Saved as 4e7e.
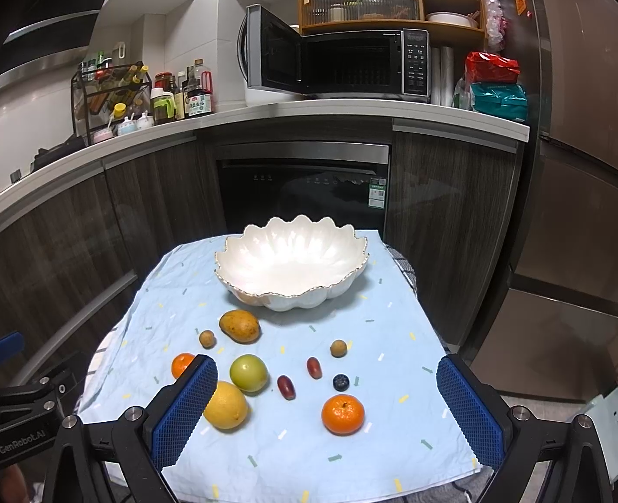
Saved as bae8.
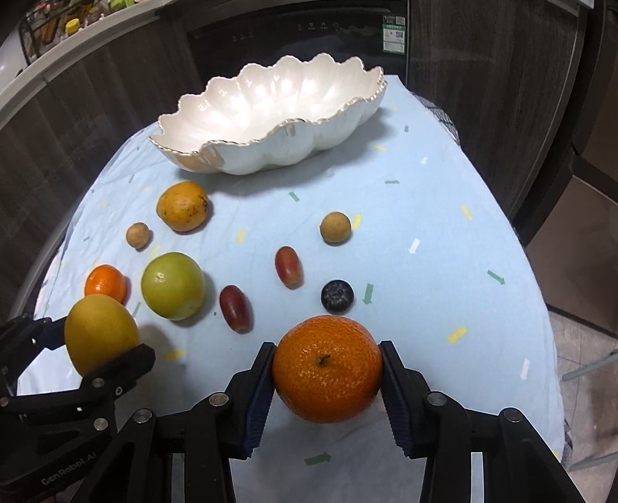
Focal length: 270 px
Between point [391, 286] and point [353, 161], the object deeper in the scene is point [353, 161].
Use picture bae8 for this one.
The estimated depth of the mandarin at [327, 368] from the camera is 89 mm.
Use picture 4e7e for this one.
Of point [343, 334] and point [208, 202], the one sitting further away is point [208, 202].
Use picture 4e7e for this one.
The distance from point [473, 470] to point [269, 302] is 354 mm.
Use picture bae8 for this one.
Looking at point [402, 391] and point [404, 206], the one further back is point [404, 206].
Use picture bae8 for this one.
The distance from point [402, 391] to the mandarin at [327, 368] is 28 mm.
